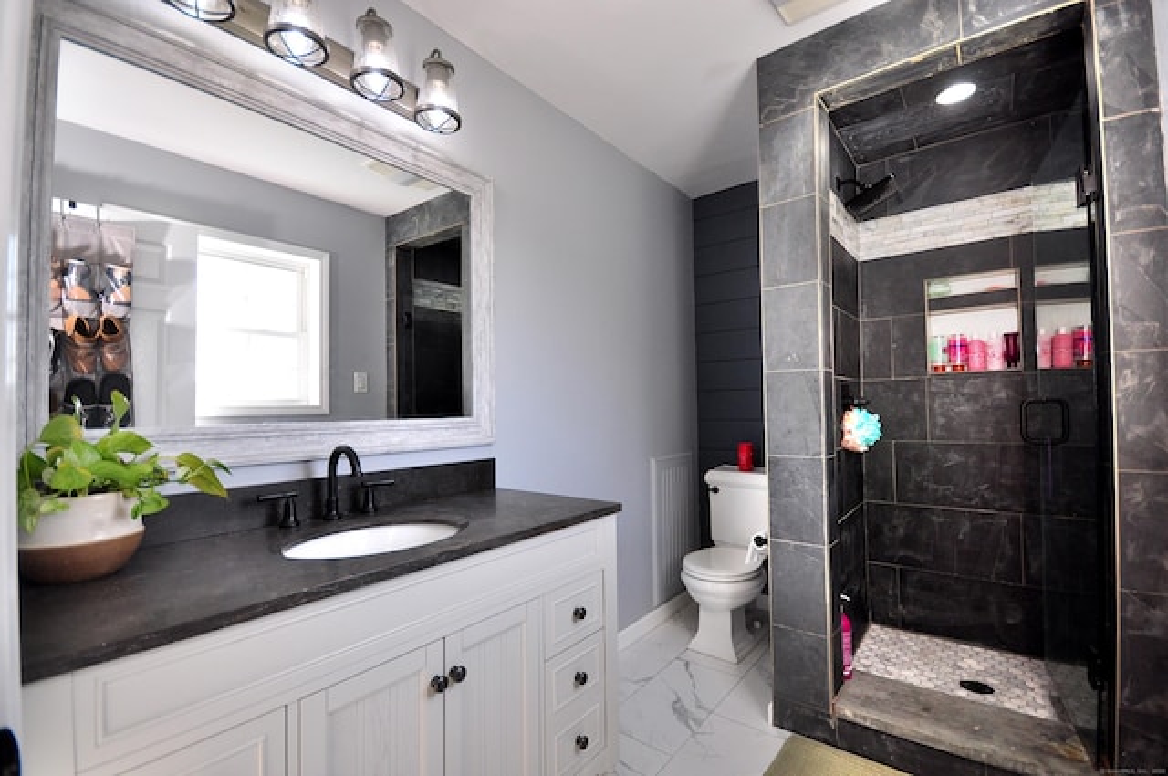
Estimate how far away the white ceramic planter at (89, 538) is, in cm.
87.2
